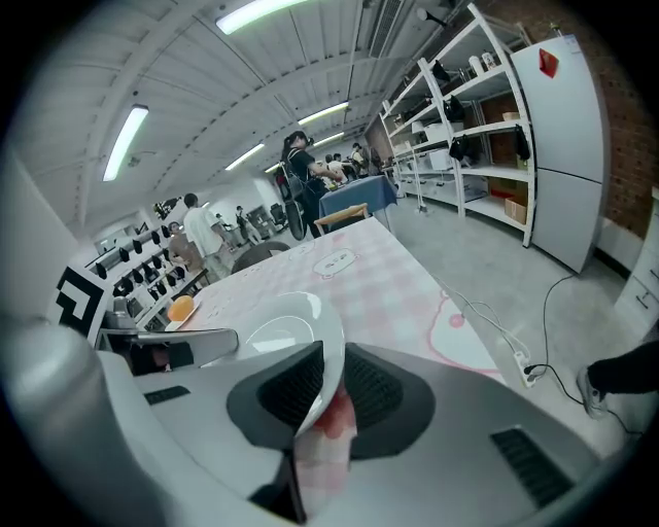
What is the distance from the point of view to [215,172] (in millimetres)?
3574

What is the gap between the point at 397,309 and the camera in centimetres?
14.5

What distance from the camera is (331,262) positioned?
282mm

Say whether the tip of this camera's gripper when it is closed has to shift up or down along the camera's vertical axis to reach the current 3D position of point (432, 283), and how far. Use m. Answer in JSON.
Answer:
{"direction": "up", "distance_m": 0.033}

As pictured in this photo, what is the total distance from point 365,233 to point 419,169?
2.760 m

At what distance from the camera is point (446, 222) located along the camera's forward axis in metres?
1.723

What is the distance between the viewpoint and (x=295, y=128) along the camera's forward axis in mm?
3610

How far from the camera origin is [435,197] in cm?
217.0

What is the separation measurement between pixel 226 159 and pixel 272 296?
5.106 meters

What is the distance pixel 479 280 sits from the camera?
907 mm

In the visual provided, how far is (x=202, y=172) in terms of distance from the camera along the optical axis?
3.082 m

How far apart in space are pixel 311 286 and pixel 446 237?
181.4 centimetres

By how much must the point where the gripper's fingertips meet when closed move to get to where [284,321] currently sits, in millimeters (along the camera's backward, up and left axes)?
(-46, -6, 45)

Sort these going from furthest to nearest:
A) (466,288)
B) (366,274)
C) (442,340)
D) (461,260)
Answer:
(461,260), (466,288), (366,274), (442,340)

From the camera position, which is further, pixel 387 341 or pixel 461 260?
pixel 461 260

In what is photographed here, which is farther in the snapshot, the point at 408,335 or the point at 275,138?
the point at 275,138

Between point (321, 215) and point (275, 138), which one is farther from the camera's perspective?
point (275, 138)

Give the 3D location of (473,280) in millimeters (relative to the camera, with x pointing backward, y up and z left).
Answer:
(-937, -118, -1043)

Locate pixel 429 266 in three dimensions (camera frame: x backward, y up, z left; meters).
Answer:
(-1.263, -0.011, -0.853)

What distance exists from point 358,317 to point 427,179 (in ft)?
9.171

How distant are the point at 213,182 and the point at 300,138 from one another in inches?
181.20

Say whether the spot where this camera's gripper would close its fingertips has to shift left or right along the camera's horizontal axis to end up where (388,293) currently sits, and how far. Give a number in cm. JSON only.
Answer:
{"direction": "right", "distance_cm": 6.8}

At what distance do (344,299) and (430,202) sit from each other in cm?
312.2

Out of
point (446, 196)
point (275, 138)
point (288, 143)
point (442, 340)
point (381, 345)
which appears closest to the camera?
point (442, 340)

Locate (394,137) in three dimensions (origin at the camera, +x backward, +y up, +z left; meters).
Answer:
(-2.745, 2.828, -1.341)

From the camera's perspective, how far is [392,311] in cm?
14.5

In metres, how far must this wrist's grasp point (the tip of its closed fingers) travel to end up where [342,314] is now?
0.063
